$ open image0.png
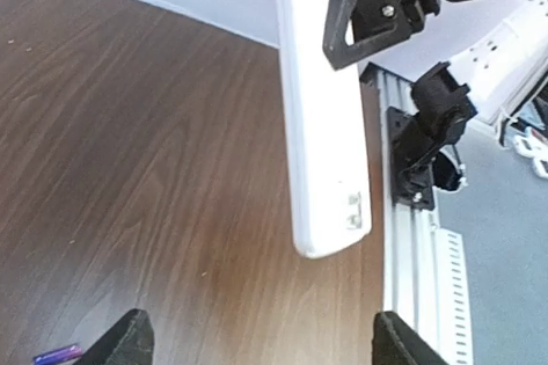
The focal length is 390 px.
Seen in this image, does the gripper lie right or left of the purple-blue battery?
right
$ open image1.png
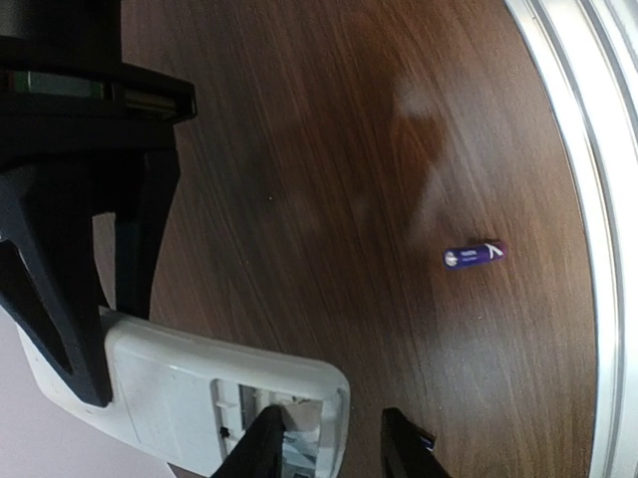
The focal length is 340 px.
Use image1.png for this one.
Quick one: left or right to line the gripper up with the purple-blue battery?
right
